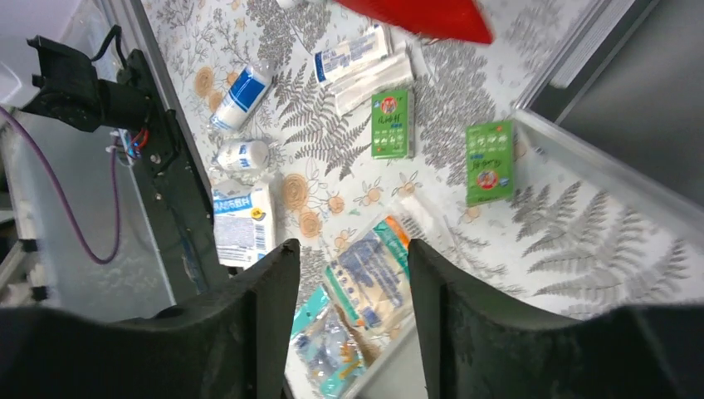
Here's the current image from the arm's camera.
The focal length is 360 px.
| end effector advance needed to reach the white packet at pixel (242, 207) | 0.169m |
